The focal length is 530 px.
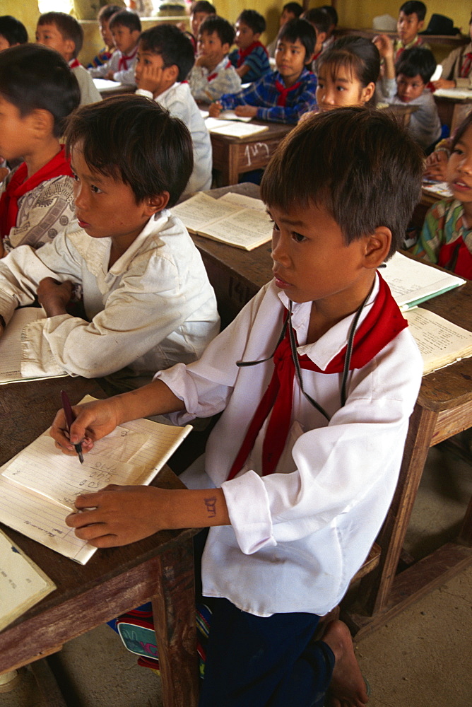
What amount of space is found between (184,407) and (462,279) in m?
0.78

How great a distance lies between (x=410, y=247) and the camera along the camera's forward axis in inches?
78.0

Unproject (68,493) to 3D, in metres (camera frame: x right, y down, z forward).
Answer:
(-0.24, 0.20, 0.76)

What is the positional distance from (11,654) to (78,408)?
369 mm

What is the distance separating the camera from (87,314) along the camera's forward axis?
4.71 feet

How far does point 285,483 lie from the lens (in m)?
0.77

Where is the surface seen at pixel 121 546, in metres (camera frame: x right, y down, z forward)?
(-0.15, 0.25, 0.68)

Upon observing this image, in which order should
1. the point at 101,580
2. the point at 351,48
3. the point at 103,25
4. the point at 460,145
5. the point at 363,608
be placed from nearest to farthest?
the point at 101,580 → the point at 363,608 → the point at 460,145 → the point at 351,48 → the point at 103,25

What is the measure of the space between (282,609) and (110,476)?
390 millimetres

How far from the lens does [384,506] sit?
0.89m

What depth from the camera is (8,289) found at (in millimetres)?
1379

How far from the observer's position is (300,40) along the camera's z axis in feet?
11.6

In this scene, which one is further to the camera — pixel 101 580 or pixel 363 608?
pixel 363 608

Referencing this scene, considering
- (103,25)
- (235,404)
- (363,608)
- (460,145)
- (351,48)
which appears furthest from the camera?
(103,25)

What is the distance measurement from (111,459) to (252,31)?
5893 millimetres

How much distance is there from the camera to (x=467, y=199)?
5.32 feet

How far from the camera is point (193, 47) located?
2938mm

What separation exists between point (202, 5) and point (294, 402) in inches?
254

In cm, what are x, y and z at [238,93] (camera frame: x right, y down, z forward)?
(2, -198, 406)

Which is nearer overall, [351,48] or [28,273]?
[28,273]

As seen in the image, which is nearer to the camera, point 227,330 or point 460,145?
point 227,330

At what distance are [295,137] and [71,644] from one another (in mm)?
1317

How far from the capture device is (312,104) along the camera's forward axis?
3396 mm
